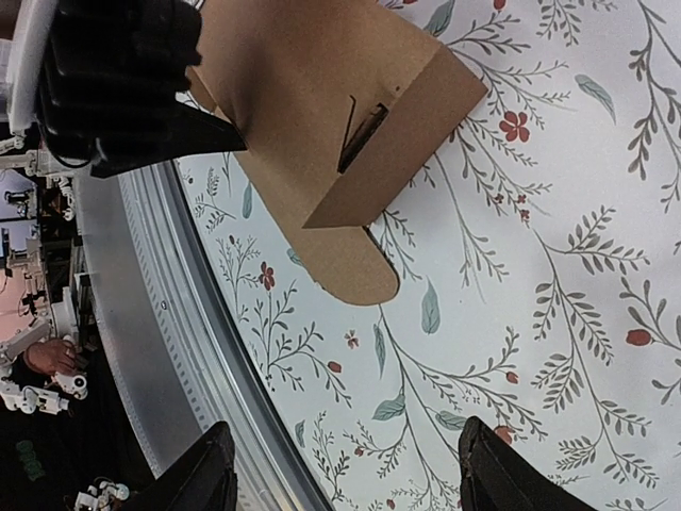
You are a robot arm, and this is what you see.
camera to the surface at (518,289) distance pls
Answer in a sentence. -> The surface at (518,289) lies at roughly 0.143 m from the camera.
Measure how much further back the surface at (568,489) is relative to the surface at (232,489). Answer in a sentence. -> The distance from the camera to the surface at (568,489) minus the distance to the surface at (232,489) comes out to 0.043 m.
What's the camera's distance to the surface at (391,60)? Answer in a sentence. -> From where the picture was taken, the surface at (391,60) is about 0.113 m away.
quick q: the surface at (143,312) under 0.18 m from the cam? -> no
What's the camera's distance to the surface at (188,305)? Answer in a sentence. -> The surface at (188,305) has a depth from the camera of 0.342 m.
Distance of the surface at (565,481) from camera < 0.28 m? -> yes
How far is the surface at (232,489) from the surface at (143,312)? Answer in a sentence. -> Measured in 3D, the distance from the surface at (232,489) to the surface at (143,312) is 0.428 m.
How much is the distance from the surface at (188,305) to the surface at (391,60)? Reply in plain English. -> Straight-line distance, the surface at (188,305) to the surface at (391,60): 0.310 m.
